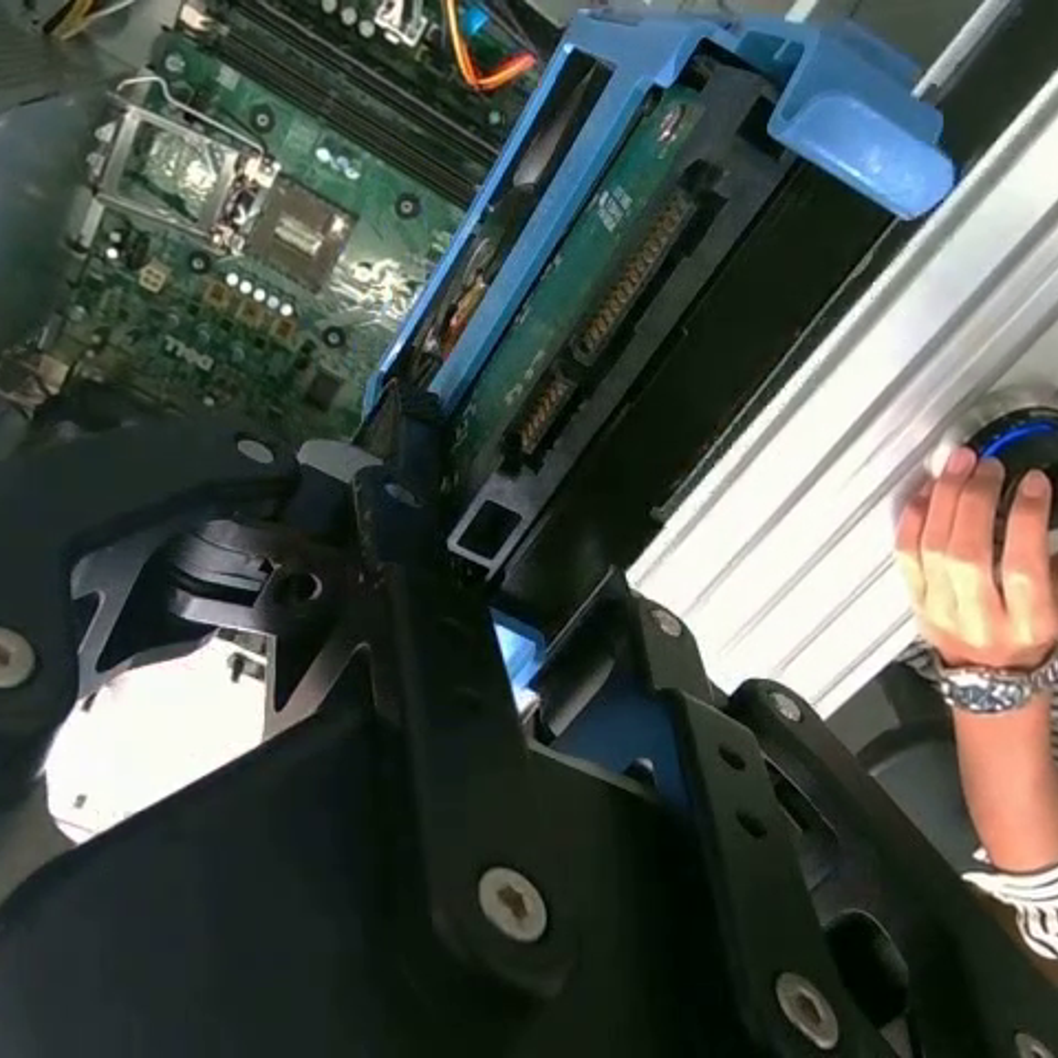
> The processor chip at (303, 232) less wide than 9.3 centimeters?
yes
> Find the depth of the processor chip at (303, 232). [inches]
approx. 16.4 inches
